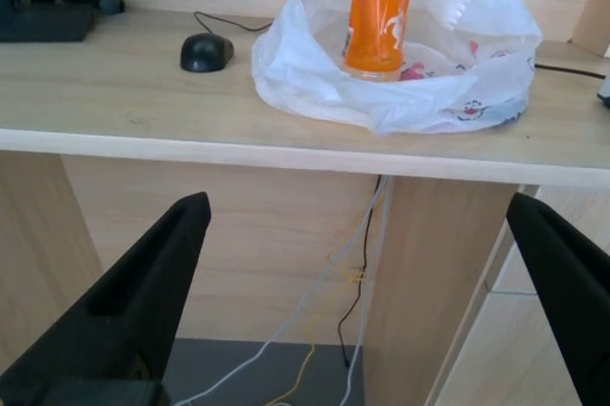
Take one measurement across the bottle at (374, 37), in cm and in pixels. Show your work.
True size: about 5.9 cm
Edge pixels: (348, 35), (403, 41)
Apparent size = sqrt((403 - 348)^2 + (41 - 35)^2) = 55 px
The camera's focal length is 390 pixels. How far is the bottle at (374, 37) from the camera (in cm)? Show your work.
Depth = focal length * true size / apparent size = 390 * 5.9 / 55 = 41.8 cm
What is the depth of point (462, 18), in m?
0.449
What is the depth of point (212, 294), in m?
1.113
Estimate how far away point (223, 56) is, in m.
0.450
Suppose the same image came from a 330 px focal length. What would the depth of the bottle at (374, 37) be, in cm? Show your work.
Depth = focal length * true size / apparent size = 330 * 5.9 / 55 = 35.4 cm
